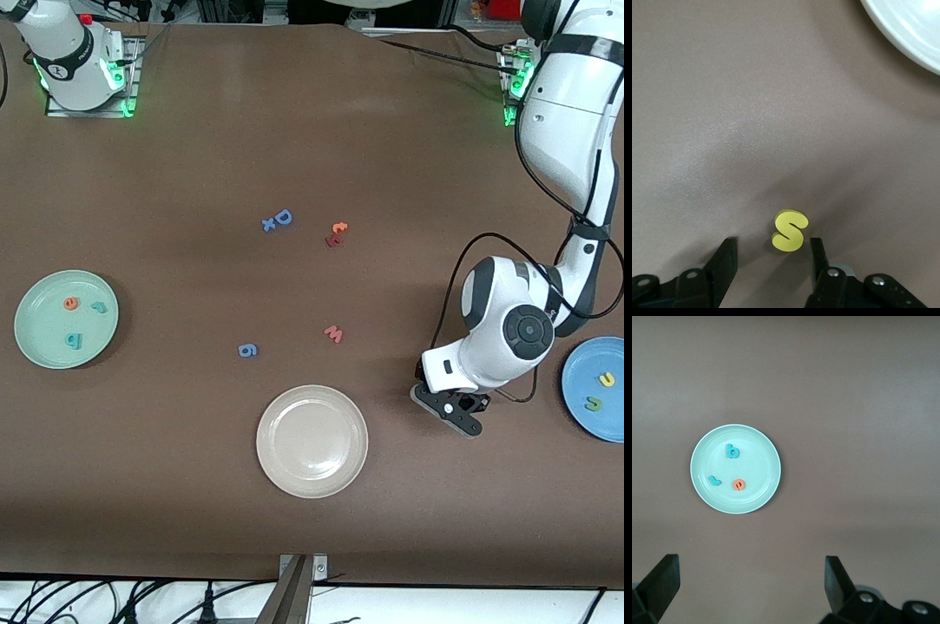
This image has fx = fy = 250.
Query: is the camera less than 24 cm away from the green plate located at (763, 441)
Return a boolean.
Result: False
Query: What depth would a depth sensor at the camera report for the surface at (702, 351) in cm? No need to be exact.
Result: That's 53 cm.
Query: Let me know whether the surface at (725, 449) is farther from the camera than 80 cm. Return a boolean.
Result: False
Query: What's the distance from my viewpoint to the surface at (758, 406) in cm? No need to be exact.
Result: That's 55 cm.
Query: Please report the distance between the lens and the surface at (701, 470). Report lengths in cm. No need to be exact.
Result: Looks like 55 cm.
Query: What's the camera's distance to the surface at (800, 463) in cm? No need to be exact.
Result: It's about 57 cm away.
